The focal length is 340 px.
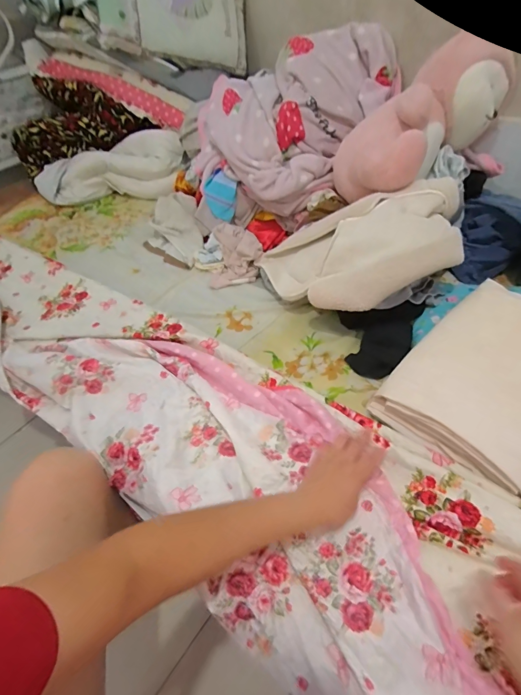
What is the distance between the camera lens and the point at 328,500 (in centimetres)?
46.2

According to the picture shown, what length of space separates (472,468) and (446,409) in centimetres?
9.1

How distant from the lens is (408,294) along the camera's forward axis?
690mm

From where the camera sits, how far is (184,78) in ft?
3.679

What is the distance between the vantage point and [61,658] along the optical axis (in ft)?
0.926

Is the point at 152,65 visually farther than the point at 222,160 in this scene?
Yes

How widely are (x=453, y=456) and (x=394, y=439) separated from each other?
0.279 ft

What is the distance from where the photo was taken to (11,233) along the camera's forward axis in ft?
3.540

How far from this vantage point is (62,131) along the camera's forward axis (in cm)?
113.7

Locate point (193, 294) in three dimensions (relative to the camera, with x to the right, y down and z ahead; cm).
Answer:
(-16.5, -13.1, 85.5)

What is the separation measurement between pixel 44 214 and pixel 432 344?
4.057 ft

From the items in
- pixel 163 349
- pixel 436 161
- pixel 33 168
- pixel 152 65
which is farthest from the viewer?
pixel 33 168

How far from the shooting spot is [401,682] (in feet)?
1.246

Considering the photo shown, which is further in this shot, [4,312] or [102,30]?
[102,30]

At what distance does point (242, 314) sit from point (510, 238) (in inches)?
25.85

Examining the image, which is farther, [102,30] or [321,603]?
[102,30]

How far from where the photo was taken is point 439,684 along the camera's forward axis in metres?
0.372

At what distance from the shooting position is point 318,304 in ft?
2.248

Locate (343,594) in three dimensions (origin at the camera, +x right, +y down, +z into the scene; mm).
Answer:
(106, 315, 438)

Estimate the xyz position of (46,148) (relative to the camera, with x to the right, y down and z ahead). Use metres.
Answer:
(-0.725, -0.675, 1.168)

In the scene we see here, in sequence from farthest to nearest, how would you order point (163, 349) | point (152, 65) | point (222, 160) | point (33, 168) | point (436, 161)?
point (33, 168) > point (152, 65) > point (222, 160) > point (436, 161) > point (163, 349)

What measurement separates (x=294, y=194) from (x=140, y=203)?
622mm

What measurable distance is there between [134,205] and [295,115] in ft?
2.028
